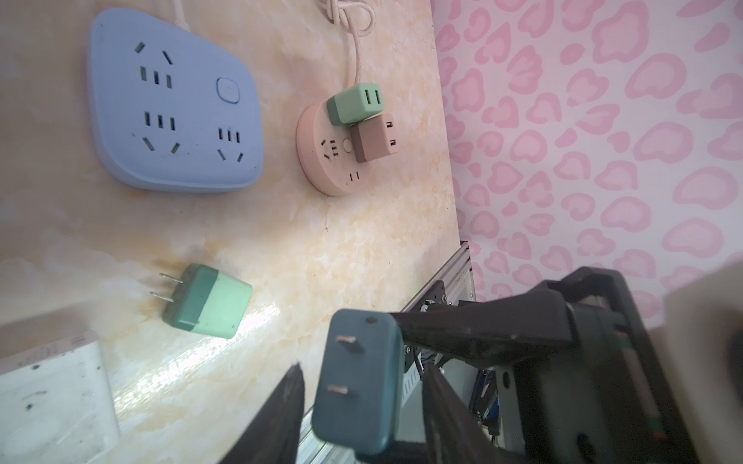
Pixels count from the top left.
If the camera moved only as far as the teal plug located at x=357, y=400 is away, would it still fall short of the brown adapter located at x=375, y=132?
yes

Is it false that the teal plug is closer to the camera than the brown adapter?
no

